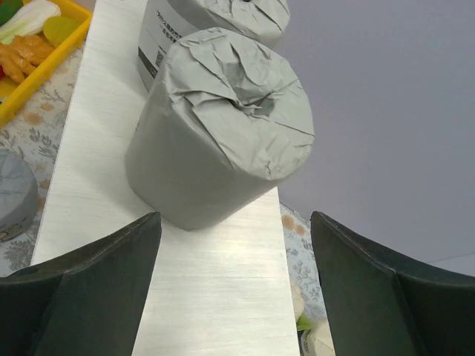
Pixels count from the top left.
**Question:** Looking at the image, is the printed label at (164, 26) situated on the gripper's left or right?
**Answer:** Left

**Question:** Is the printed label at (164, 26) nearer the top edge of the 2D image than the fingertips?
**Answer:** Yes

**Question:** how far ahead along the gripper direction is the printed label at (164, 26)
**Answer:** 0.149 metres

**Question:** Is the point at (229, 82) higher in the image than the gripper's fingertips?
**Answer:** Yes

